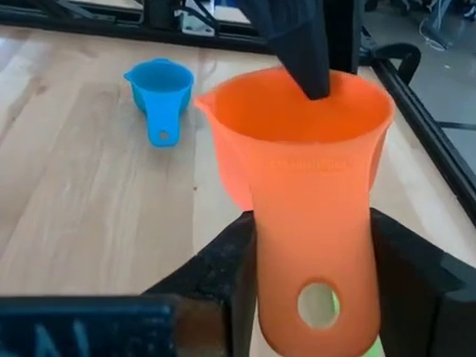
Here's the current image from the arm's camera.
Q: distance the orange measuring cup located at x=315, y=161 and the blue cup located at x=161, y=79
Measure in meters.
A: Approx. 0.363 m.
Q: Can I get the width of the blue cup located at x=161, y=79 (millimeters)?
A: Approx. 58 mm.
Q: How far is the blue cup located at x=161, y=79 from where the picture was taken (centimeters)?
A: Approx. 41.8 cm.
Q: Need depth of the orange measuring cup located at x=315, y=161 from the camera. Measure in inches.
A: Approx. 3.9 in.
